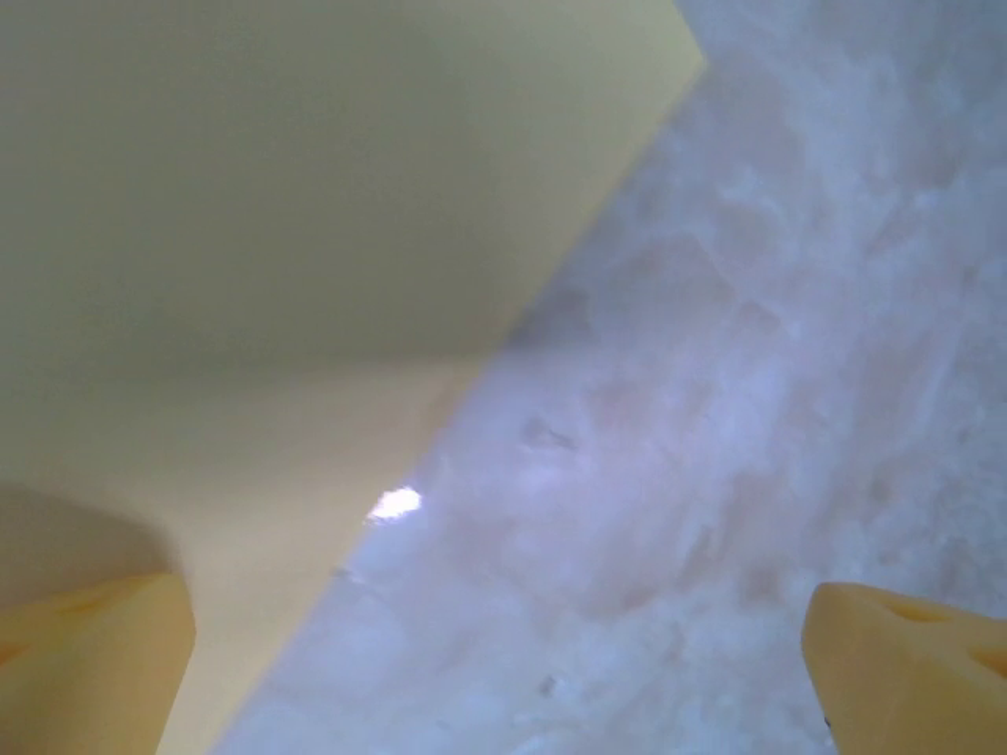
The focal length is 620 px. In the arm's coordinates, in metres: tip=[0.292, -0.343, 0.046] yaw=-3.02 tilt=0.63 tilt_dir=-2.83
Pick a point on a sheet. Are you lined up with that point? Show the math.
Sheet: at (284, 236)
Going straight down, the gripper lands at: (401, 515)
Offset right in the image: about -0.016 m
Offset up in the image: about 0.053 m
Image right, in the arm's axes = (cos(yaw), sin(yaw)) = (cos(-3.02), sin(-3.02)) = (-0.993, -0.121)
Image up, in the arm's axes = (-sin(yaw), cos(yaw)) = (0.121, -0.993)
Move = offset right * image right + offset up * image up = -0.016 * (-0.993, -0.121) + 0.053 * (0.121, -0.993) = (0.022, -0.051) m
Target = tip + move = (0.292, -0.343) + (0.022, -0.051) = (0.314, -0.394) m
Distance to move = sqrt(0.022^2 + (-0.051)^2) = 0.056 m
Lined up (within 0.02 m)? 0.056 >= 0.02, so no
